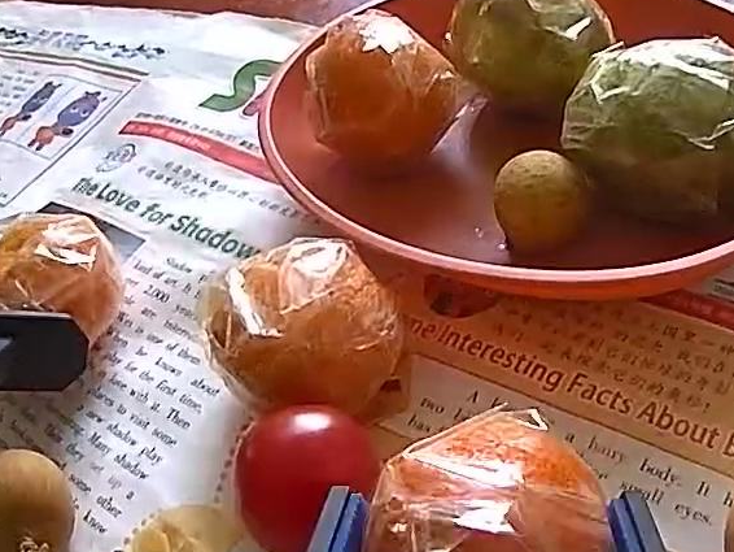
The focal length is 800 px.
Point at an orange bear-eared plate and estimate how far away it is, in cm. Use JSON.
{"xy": [426, 214], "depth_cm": 20.2}
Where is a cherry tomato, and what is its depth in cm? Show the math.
Pixel: (296, 455)
Edge pixels: (243, 520), (353, 418)
Apparent size = sqrt((353 - 243)^2 + (520 - 418)^2) = 150 px
Physical size ≈ 2.8 cm
Depth = focal length * physical size / apparent size = 800 * 2.8 / 150 = 14.9 cm
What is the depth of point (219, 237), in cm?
21.4
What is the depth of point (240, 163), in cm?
23.6
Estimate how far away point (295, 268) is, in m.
0.157
